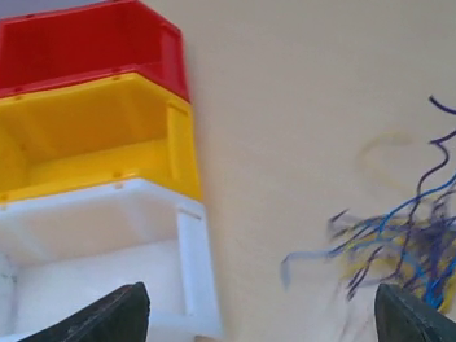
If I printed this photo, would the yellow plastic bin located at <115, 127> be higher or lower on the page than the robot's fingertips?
In the photo, the yellow plastic bin located at <115, 127> appears higher than the robot's fingertips.
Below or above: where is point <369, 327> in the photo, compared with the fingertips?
In the photo, point <369, 327> is below the fingertips.
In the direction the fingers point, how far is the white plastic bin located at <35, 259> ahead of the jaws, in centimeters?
Close to 17 centimeters.
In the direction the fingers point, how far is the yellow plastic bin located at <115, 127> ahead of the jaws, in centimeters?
Close to 30 centimeters.
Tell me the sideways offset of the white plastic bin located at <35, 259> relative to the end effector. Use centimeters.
Close to 20 centimeters to the left.
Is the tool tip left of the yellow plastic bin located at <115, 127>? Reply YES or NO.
NO
